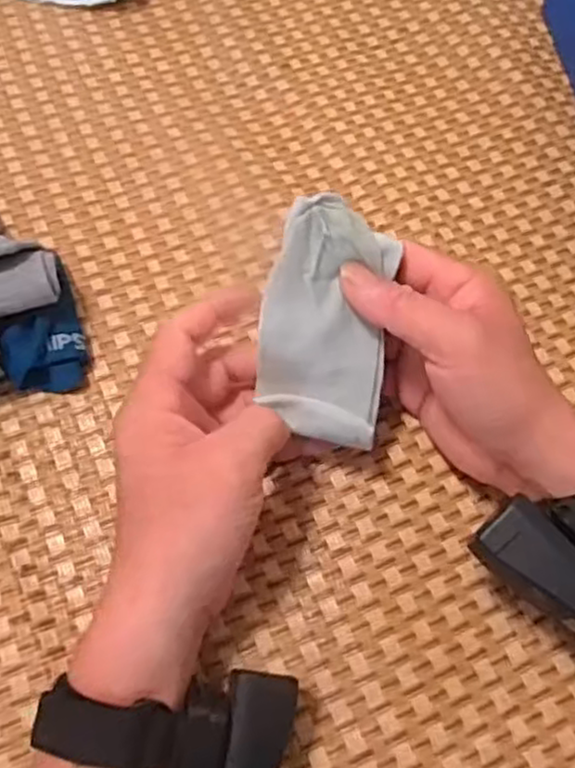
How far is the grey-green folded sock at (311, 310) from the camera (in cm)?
35.7
